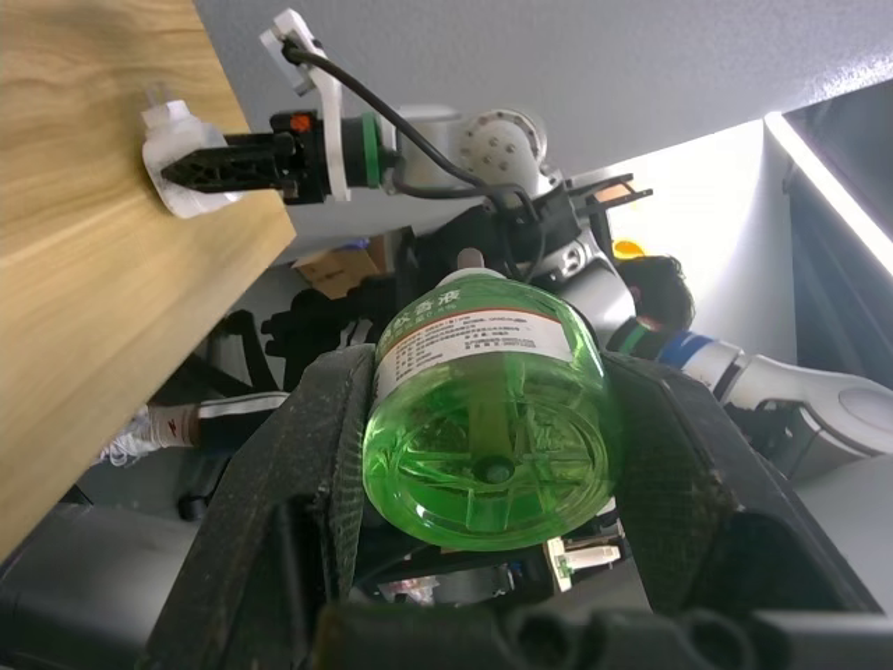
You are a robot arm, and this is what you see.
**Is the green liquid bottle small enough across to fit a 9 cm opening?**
yes

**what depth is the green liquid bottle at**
about 8.7 cm

